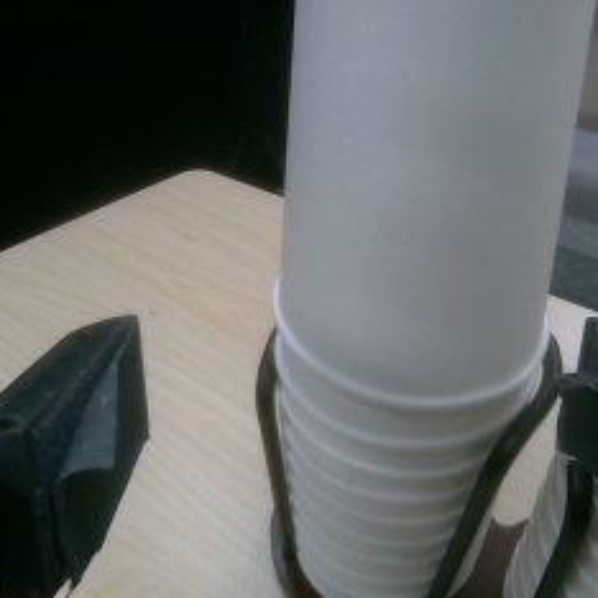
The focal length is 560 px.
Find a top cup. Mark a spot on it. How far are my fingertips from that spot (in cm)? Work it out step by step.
Where the fingertips would meet: pixel (349, 338), depth ≈ 11.2 cm
Top cup: pixel (430, 192), depth ≈ 12.4 cm
Ahead = object depth - fingertip depth = 12.4 - 11.2 = 1.2 cm
Right of the fingertips ≈ 1.9 cm
Down from the fingertips ≈ -3.2 cm
Distance = √(ahead² + right² + down²) = √(1.2² + 1.9² + (-3.2)²) = 3.9 cm
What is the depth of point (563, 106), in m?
0.122
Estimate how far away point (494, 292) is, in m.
0.140
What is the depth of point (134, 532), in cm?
28.6
